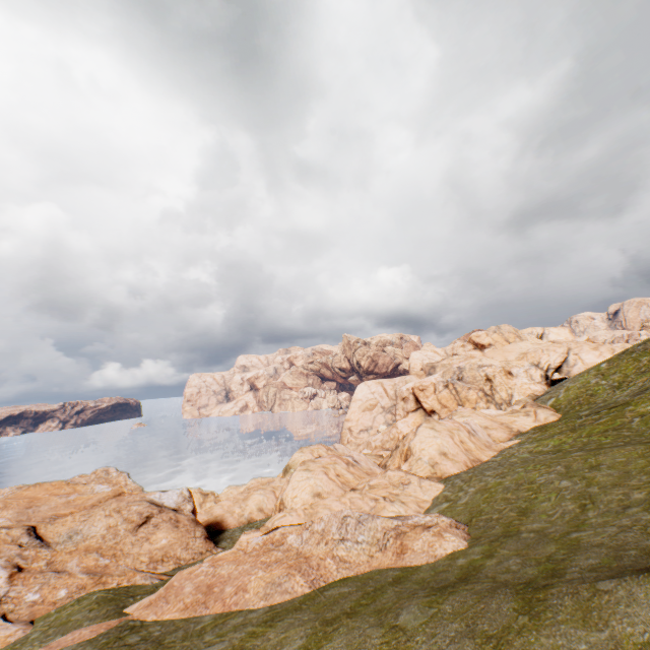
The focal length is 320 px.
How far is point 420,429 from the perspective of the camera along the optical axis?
40.1 metres

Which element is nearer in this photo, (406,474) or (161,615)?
(161,615)

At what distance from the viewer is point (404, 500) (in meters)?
26.2

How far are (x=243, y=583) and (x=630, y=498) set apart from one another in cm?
1993

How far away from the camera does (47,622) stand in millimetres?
18203

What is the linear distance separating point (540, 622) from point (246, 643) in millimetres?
10136

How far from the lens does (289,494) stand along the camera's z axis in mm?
32250

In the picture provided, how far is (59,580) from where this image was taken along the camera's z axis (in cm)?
2161

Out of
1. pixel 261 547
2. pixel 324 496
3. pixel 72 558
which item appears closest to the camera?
pixel 261 547

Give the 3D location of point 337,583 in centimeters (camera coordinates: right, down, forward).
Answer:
(61, 1245, 1565)

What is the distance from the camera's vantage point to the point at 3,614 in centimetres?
1903

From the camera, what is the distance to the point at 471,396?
74.6 metres

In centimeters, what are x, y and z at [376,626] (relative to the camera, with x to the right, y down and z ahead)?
(167, 980, 1058)

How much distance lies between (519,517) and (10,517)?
150 feet

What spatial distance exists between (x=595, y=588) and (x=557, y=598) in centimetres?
96

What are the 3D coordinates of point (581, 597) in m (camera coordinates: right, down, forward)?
(6.47, 6.88, 8.20)

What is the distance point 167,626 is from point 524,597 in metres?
15.3

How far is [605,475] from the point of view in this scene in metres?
20.0

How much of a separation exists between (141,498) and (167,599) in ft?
64.7

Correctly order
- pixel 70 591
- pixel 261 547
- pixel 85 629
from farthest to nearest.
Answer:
pixel 70 591, pixel 261 547, pixel 85 629

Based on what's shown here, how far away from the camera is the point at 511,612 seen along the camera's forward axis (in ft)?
29.0

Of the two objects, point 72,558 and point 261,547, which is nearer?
point 261,547

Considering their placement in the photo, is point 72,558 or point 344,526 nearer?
point 344,526
